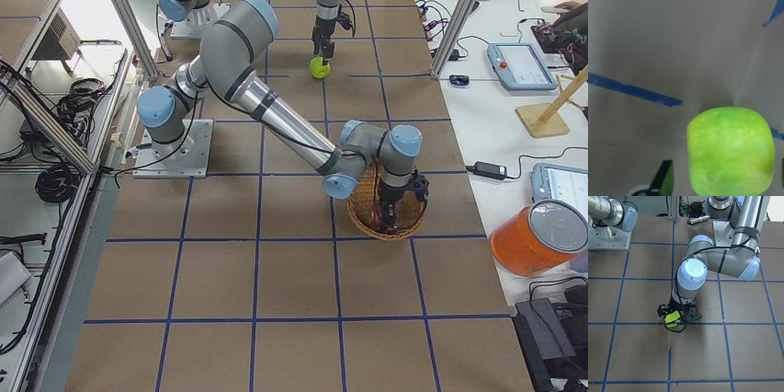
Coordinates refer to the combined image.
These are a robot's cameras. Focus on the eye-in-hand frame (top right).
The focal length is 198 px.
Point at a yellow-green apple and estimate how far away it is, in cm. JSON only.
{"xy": [730, 157], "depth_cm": 14.6}
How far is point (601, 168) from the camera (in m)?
0.21
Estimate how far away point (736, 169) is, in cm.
14.6
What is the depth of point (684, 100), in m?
0.20
